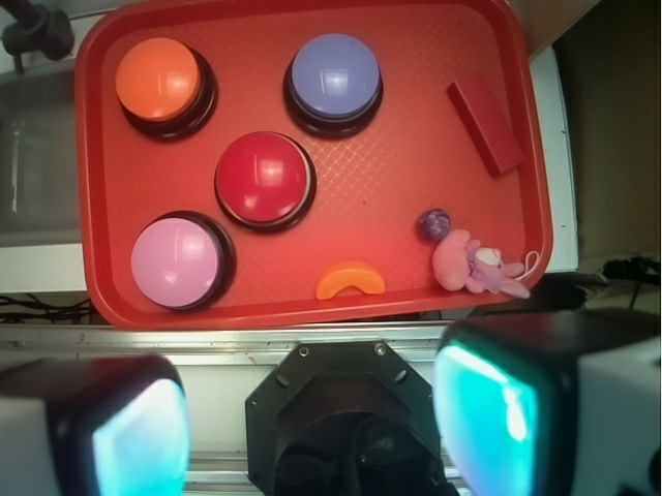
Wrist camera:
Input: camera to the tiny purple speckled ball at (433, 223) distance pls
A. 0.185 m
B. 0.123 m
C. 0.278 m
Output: C
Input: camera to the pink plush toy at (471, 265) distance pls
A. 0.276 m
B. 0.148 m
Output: A
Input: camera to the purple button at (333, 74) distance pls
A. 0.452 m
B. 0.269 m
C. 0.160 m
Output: B
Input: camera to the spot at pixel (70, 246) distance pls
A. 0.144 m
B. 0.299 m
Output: B
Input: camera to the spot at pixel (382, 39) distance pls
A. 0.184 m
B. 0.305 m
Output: B
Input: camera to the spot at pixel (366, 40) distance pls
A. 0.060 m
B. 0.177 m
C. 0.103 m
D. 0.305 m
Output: D
